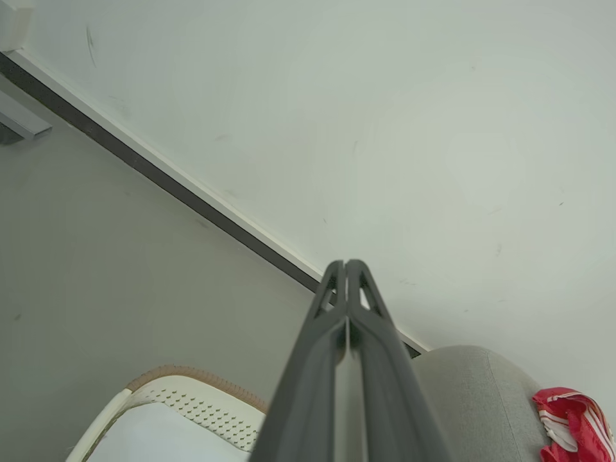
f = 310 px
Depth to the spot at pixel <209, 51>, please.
From where the picture was taken, the spot at pixel <209, 51> is about 56.4 centimetres away.

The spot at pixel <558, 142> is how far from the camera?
The spot at pixel <558, 142> appears at a camera distance of 55.0 centimetres.

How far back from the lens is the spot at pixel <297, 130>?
The spot at pixel <297, 130> appears at a camera distance of 61.9 centimetres.

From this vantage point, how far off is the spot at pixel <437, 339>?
Judging by eye, the spot at pixel <437, 339> is 91.4 centimetres from the camera.

